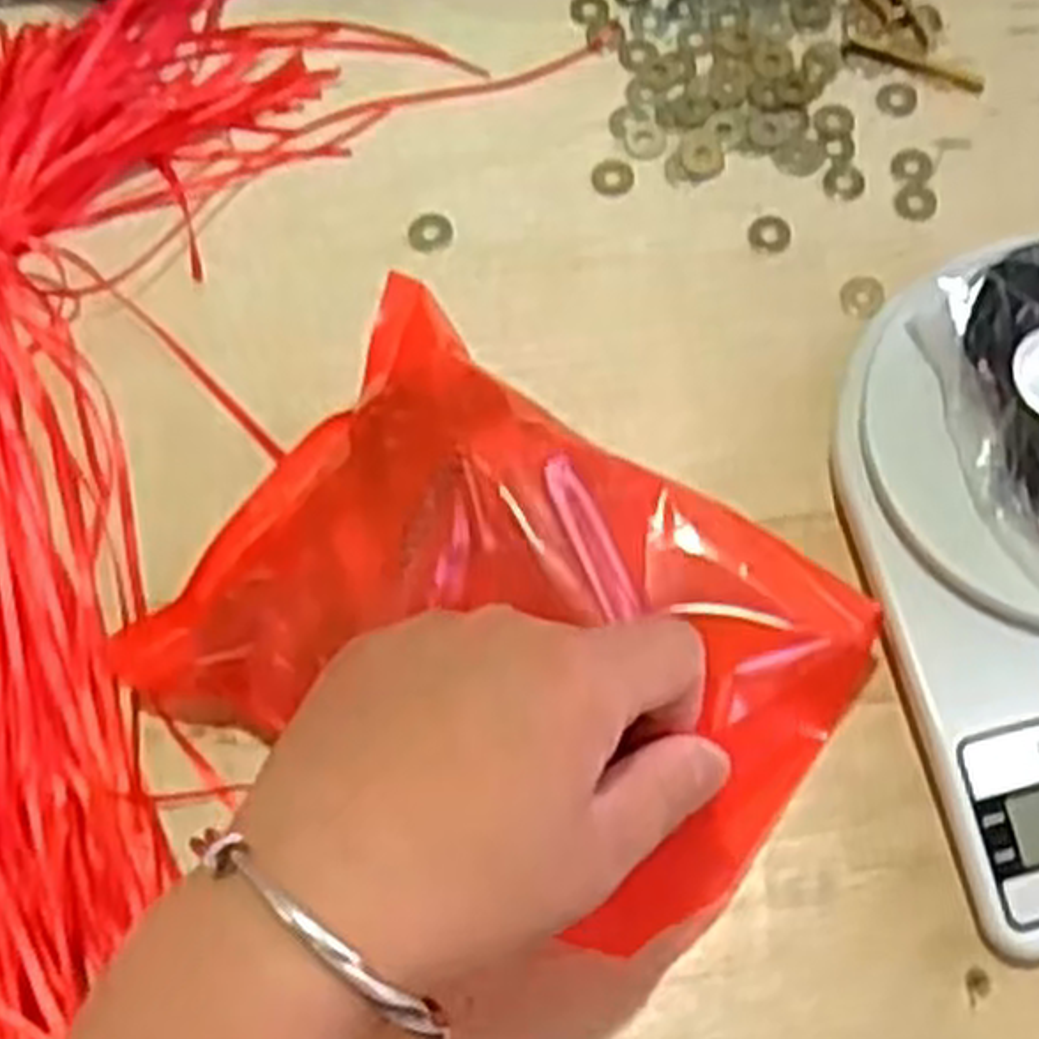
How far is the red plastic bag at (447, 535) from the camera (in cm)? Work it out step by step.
Edge pixels: (262, 480), (767, 840)
Physical size ≈ 17.9 cm
Apparent size = √((767 − 262)² + (840 − 480)²) = 620 px
Focal length ≈ 1370 px
Depth = focal length × physical size / apparent size = 1370 × 17.9 / 620 = 39.6 cm
